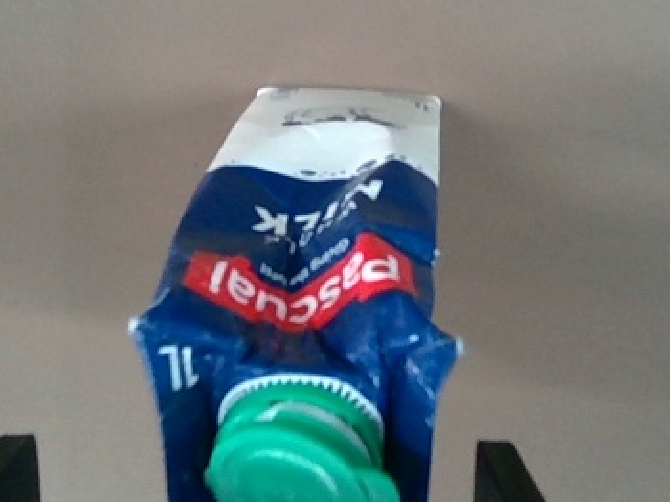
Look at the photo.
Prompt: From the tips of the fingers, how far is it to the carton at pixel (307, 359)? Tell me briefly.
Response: Measured at the fingertips, my distance to the carton at pixel (307, 359) is 1.6 in.

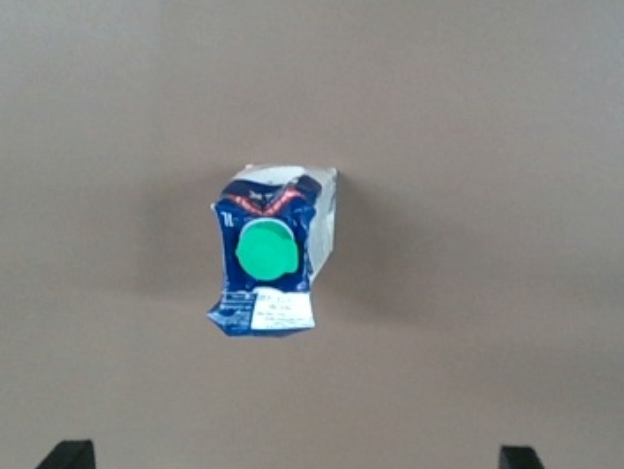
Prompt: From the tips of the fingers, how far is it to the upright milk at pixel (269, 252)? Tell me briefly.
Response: Measured at the fingertips, my distance to the upright milk at pixel (269, 252) is 8.6 in.

